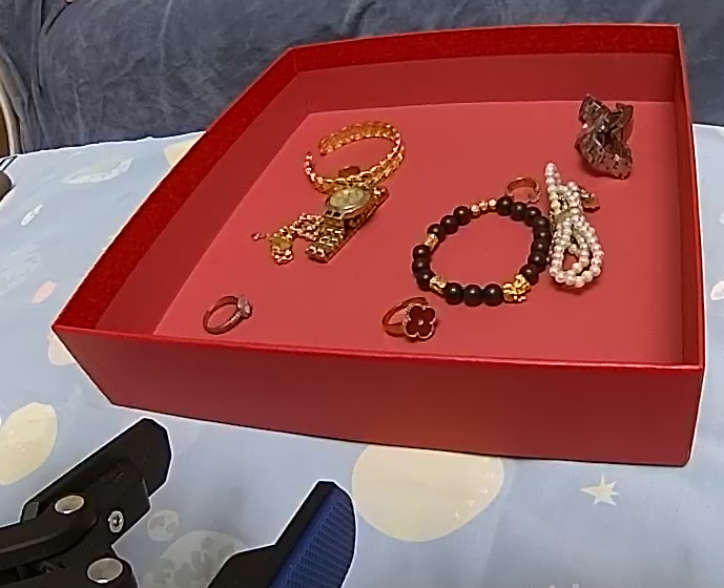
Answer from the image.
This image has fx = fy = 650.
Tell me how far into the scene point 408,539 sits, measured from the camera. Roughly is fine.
19 centimetres

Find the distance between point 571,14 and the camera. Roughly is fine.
66 centimetres

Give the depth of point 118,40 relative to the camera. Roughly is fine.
97 centimetres

